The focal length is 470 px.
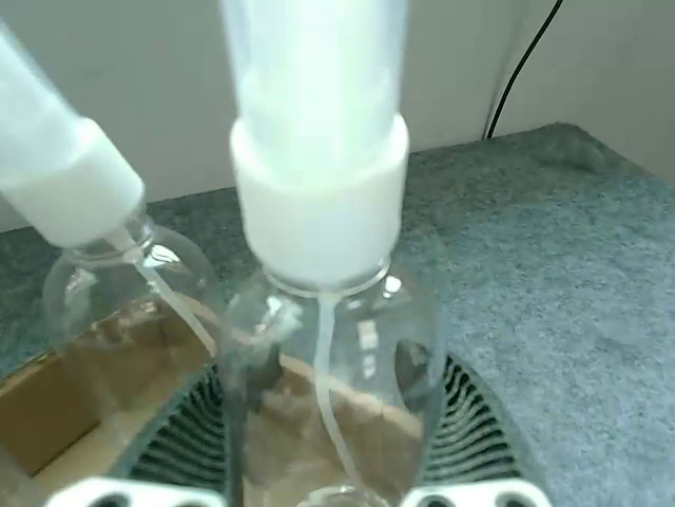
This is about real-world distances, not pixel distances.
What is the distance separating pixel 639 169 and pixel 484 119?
11.8 cm

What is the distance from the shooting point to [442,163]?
1.171 feet

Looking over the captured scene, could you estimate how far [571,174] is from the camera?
34.4 cm

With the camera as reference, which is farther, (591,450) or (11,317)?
(11,317)

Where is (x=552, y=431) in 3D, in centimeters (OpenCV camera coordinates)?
(7.7, 6.8, 18.2)

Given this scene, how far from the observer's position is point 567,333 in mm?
222

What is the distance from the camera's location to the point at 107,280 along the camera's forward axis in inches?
4.18

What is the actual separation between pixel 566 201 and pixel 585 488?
0.658ft

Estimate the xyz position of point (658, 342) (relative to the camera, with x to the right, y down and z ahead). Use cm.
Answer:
(14.0, 4.0, 21.7)

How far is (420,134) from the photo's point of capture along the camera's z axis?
14.42 inches

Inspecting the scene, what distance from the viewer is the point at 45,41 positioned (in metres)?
0.24

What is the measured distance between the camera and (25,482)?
16.1 centimetres

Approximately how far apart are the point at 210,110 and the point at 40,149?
0.22 m

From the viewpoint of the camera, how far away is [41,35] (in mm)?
236

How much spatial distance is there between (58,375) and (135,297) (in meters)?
0.08

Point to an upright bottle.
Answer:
(323,317)

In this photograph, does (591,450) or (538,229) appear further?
(538,229)

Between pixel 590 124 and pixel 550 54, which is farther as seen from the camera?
pixel 590 124
